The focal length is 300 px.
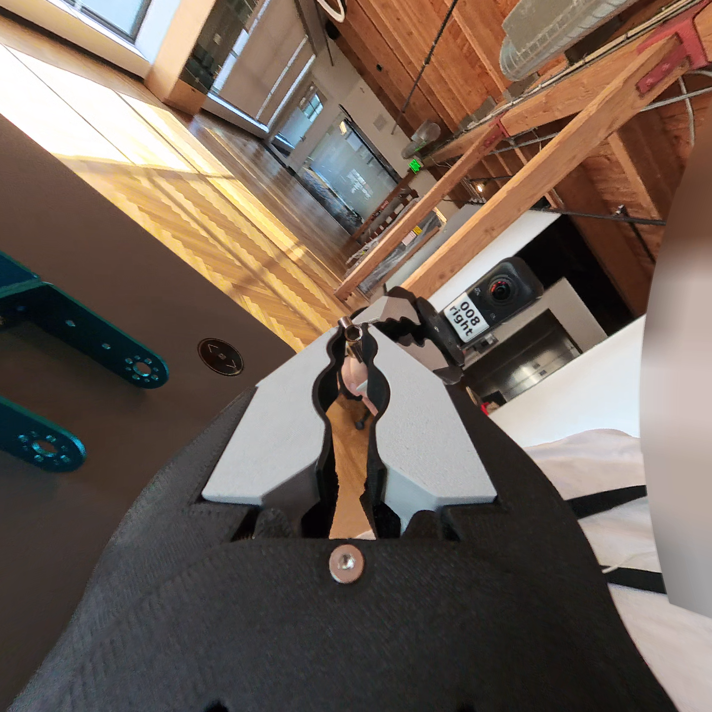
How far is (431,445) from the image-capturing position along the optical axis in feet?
0.247

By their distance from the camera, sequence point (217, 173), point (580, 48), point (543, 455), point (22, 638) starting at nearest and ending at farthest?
1. point (22, 638)
2. point (543, 455)
3. point (580, 48)
4. point (217, 173)

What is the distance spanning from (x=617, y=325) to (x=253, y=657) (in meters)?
6.242

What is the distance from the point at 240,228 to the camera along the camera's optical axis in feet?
11.647

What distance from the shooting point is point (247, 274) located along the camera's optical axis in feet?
9.652

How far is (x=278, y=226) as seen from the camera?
4705 mm

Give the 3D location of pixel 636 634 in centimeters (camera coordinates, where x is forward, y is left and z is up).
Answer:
(16.8, -15.8, -15.7)

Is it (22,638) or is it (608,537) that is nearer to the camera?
(22,638)

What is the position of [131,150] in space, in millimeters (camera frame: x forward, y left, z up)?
(2852, 2144, 1967)

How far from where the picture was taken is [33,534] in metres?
0.101

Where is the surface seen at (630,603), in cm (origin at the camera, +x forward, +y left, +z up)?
(18.0, -16.6, -14.9)

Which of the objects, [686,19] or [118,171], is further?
[118,171]

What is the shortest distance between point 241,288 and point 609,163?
169.49 inches

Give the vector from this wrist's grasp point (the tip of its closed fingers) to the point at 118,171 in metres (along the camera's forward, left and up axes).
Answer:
(2.304, 1.950, 1.503)

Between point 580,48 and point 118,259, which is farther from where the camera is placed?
point 580,48

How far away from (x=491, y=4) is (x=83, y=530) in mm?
4965

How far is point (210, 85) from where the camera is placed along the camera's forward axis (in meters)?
4.953

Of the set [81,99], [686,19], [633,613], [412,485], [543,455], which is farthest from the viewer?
[81,99]

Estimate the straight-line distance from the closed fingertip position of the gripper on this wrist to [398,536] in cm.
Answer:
12.1

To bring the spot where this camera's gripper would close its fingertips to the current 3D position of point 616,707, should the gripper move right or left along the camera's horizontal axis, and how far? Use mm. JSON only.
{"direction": "right", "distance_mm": 33}

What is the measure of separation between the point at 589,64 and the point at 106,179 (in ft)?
11.975

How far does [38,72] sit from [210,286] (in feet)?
13.677

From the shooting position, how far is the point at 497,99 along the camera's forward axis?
4284 millimetres

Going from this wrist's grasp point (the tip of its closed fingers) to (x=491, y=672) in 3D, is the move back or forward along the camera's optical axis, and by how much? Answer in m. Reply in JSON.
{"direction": "back", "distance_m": 0.113}

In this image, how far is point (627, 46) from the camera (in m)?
1.825

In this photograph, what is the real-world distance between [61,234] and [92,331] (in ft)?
0.318

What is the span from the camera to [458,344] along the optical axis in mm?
291
